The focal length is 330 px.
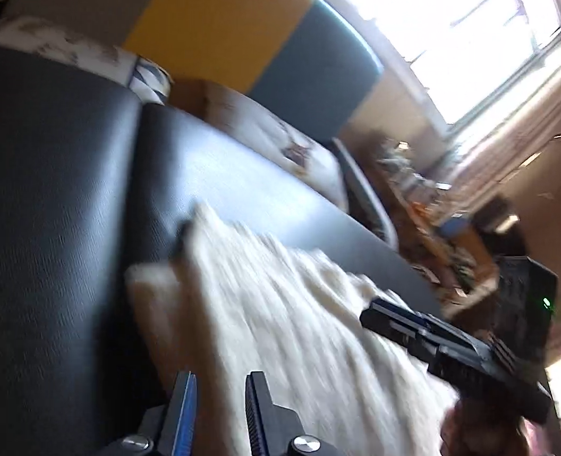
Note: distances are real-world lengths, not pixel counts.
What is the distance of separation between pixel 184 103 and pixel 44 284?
0.81 meters

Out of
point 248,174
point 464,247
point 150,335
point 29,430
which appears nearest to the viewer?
point 29,430

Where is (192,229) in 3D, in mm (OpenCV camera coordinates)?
(-72, 1, 261)

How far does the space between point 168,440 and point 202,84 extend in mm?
958

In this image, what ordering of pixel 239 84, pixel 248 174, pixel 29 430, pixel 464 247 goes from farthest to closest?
1. pixel 464 247
2. pixel 239 84
3. pixel 248 174
4. pixel 29 430

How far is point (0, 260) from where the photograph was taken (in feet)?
0.44

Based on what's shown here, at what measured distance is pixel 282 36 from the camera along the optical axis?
0.88 meters

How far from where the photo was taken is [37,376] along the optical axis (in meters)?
0.11

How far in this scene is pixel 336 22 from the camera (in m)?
0.91

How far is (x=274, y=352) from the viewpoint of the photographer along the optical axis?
200 mm

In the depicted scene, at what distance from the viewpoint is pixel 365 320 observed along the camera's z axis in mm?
232

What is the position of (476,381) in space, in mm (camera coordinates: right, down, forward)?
(138, 93, 175)

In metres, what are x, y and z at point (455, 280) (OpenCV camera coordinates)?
(1.089, 0.266, 1.797)

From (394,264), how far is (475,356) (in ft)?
1.65

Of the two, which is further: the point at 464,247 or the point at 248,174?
the point at 464,247

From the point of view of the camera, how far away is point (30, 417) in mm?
97

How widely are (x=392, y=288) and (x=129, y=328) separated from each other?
49.2 cm

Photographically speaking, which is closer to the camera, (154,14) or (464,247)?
(154,14)

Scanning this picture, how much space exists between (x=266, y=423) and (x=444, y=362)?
0.15 m

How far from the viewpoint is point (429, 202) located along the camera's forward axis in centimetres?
153.4

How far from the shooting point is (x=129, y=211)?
234 millimetres

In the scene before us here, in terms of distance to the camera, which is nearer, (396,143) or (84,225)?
(84,225)

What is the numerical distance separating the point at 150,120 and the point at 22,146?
0.17 meters
